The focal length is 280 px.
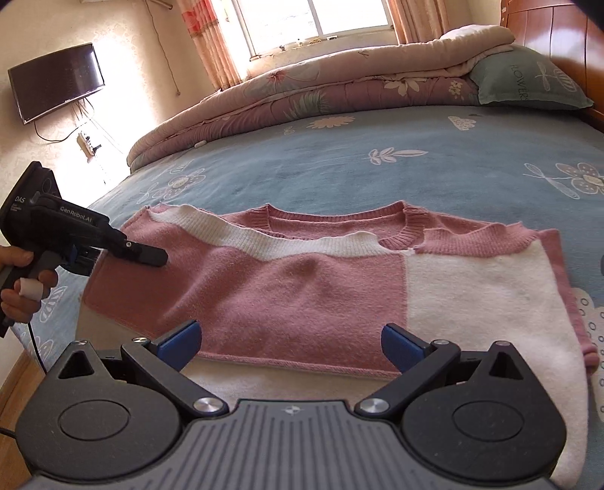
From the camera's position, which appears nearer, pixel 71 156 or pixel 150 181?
pixel 150 181

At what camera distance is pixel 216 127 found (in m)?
1.030

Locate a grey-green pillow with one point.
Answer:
(529, 83)

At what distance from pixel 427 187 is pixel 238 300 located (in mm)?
293

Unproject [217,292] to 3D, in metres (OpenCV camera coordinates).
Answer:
(-0.067, 0.031, 0.242)

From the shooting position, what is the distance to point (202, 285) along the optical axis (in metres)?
0.244

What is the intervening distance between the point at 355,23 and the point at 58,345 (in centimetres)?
273.0

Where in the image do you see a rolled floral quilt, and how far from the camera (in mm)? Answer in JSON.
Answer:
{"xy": [321, 94], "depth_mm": 840}

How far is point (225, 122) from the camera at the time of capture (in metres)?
1.008

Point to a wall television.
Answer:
(57, 87)

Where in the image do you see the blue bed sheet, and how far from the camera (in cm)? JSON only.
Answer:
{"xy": [378, 170], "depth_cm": 43.0}

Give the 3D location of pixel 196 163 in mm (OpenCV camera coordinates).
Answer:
(-301, -299, 815)

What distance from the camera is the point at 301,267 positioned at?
246 mm

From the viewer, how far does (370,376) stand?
0.540 ft

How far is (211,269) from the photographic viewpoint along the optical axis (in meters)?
0.252

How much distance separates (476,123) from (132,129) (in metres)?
2.213

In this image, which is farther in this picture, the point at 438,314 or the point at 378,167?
the point at 378,167

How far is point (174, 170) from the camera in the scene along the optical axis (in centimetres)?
84.6

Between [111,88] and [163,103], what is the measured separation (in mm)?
583

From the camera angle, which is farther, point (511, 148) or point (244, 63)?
point (244, 63)

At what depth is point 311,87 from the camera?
0.849 meters
